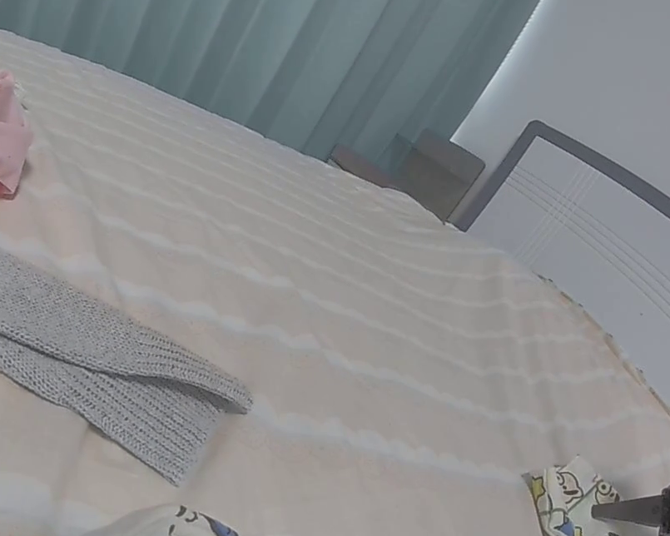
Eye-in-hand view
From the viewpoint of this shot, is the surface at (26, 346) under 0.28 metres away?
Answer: Yes
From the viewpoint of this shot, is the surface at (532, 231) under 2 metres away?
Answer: Yes
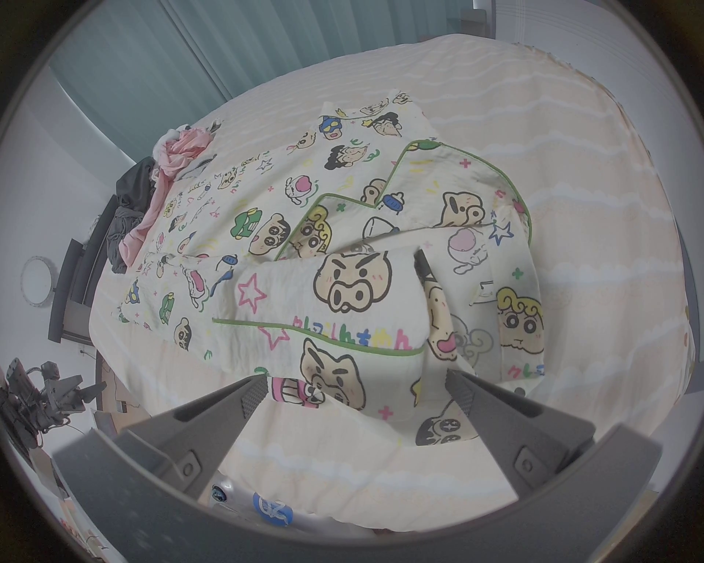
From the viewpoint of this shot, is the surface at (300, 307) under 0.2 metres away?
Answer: Yes
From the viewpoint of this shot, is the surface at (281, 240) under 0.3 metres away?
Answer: Yes
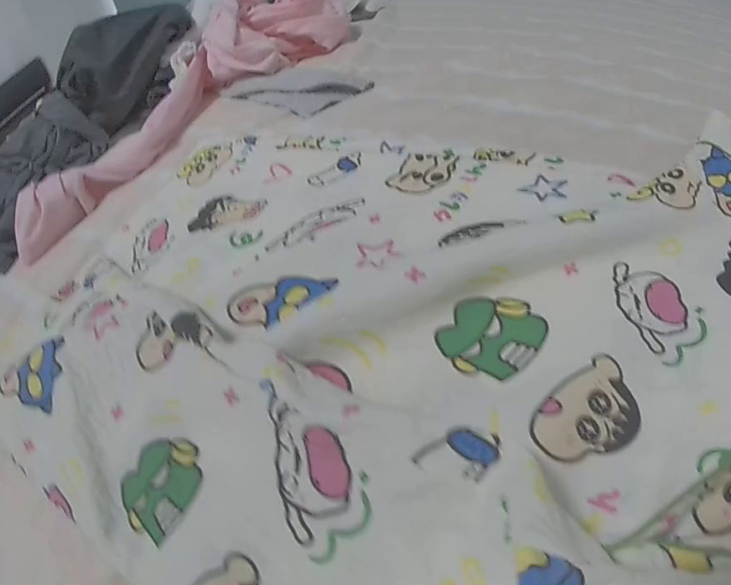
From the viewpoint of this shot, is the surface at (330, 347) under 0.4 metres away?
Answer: Yes
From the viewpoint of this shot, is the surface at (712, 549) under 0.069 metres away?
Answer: No
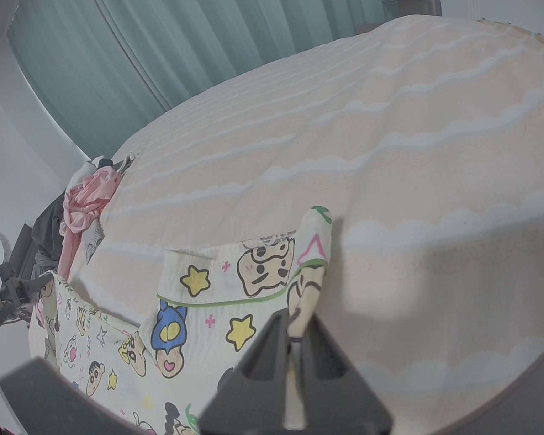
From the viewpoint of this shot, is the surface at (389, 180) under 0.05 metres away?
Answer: No
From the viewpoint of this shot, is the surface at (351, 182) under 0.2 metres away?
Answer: Yes
